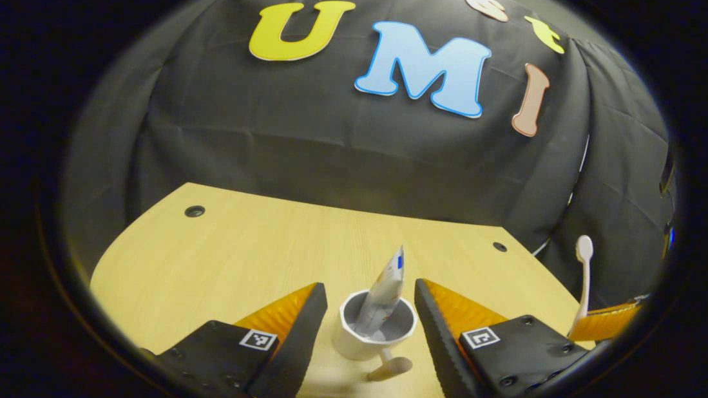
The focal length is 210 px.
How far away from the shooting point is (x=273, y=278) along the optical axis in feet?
0.990

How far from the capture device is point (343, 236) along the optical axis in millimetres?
470

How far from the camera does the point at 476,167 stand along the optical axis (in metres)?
0.562

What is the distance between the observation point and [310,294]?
0.125 metres

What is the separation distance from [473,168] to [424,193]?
186 mm

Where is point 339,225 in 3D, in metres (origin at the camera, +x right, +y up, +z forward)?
(-0.036, -0.076, 0.512)

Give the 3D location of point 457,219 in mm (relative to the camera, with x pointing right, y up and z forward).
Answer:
(355, -83, 641)

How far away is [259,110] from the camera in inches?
19.06

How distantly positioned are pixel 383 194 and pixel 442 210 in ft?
0.688

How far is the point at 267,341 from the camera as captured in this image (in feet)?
0.203

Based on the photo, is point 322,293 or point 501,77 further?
point 501,77

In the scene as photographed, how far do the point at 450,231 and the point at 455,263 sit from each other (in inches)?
7.02

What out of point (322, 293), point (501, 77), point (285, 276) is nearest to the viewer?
point (322, 293)

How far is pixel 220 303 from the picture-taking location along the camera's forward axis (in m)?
0.219

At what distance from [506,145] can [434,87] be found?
32.4cm

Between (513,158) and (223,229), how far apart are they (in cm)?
86.4

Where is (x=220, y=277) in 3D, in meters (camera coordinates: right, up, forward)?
(-0.224, -0.145, 0.265)

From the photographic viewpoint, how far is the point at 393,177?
22.81 inches

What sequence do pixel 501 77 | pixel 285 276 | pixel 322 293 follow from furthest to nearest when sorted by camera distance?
1. pixel 501 77
2. pixel 285 276
3. pixel 322 293

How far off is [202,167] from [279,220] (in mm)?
371

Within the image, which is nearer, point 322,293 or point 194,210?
point 322,293

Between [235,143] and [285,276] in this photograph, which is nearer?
[285,276]

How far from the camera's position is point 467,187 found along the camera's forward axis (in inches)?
23.20
